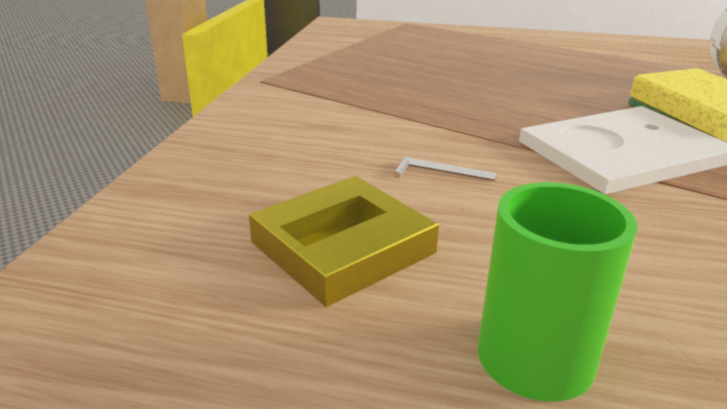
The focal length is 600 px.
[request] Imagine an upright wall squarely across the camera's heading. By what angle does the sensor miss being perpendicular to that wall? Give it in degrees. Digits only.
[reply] 60
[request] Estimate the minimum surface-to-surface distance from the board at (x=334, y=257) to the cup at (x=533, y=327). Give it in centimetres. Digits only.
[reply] 5.2
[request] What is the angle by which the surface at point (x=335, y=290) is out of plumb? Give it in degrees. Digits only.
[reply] 0
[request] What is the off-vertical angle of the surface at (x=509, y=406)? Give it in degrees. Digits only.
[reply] 90
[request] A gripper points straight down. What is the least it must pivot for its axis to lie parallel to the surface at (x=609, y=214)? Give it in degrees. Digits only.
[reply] 0
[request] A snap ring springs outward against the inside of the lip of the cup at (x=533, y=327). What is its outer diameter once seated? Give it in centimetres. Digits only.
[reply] 3.8
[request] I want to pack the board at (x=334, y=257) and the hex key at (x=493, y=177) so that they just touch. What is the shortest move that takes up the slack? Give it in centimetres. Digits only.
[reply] 3.8
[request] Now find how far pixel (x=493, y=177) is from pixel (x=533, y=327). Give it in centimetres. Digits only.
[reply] 17.1
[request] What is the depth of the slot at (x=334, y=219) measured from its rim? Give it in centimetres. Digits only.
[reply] 1.2
